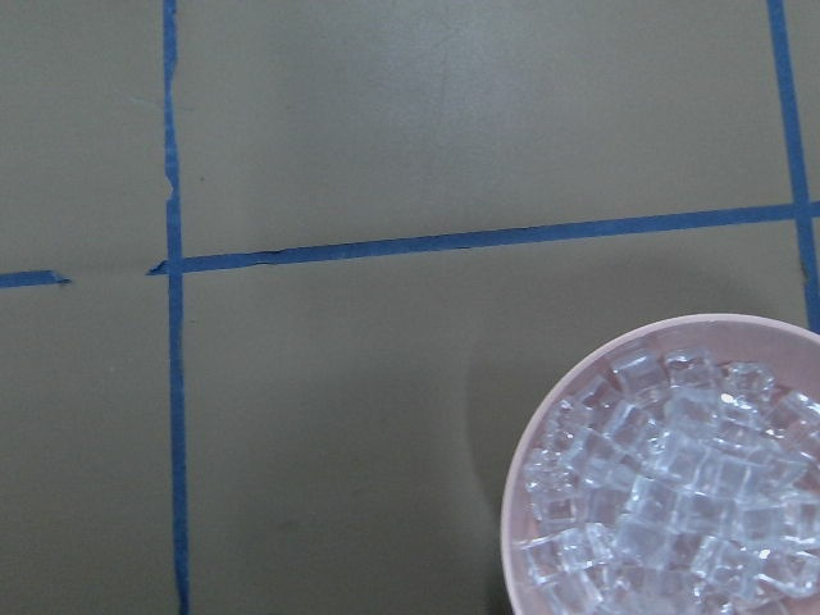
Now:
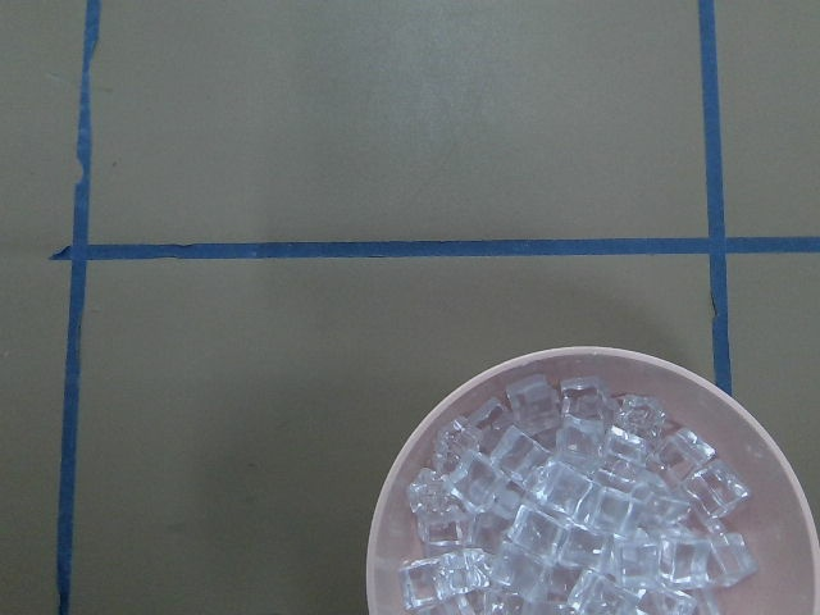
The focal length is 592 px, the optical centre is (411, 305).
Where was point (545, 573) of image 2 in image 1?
[669, 542]
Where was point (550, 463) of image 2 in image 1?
[665, 433]
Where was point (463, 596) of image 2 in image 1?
[583, 571]
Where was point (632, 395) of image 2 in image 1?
[736, 362]
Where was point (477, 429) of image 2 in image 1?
[585, 407]
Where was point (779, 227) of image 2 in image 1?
out of view
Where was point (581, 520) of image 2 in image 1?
[701, 488]
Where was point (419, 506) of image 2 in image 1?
[533, 486]
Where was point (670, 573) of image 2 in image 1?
[795, 534]
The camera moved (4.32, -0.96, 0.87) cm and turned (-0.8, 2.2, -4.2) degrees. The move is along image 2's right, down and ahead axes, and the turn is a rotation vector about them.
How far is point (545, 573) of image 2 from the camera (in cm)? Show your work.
Same point in image 1: (669, 542)
Lens distortion: small
Without the rotation = (669, 542) rotated by (0.8, -2.2, 4.2) degrees = (624, 546)
Disparity in x = 624 - 545 = 79 px
Pixels from centre = 624 - 411 = 213 px
Depth = (focal length * move right - pixels from centre * move ahead) / disparity = (592 * 4.32 - 213 * 0.87) / 79 = (2557.44 - 185.31) / 79 = 2372.13 / 79 = 30.0 cm
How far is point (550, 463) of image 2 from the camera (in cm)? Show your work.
Same point in image 1: (665, 433)
Lens distortion: small
Without the rotation = (665, 433) rotated by (0.8, -2.2, 4.2) degrees = (628, 440)
Disparity in x = 628 - 550 = 78 px
Pixels from centre = 628 - 411 = 217 px
Depth = (focal length * move right - pixels from centre * move ahead) / disparity = (592 * 4.32 - 217 * 0.87) / 78 = (2557.44 - 188.79) / 78 = 2368.65 / 78 = 30.4 cm
